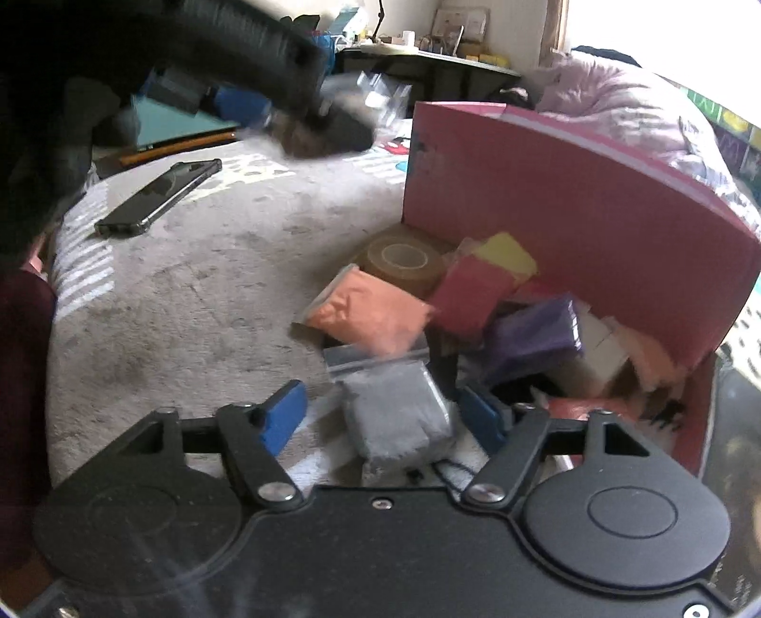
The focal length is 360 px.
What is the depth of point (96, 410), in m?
0.13
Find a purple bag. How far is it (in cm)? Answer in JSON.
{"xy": [533, 333], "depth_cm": 15.5}
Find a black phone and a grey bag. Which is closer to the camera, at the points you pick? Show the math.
Black phone: pixel (157, 197), depth ≈ 29.6 cm
Grey bag: pixel (395, 414), depth ≈ 11.9 cm
Compare the depths: 11.9 < 29.6
Closer: grey bag
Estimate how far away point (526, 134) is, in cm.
19.2
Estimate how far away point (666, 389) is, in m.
0.16
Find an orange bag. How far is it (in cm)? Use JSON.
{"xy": [366, 309], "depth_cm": 17.8}
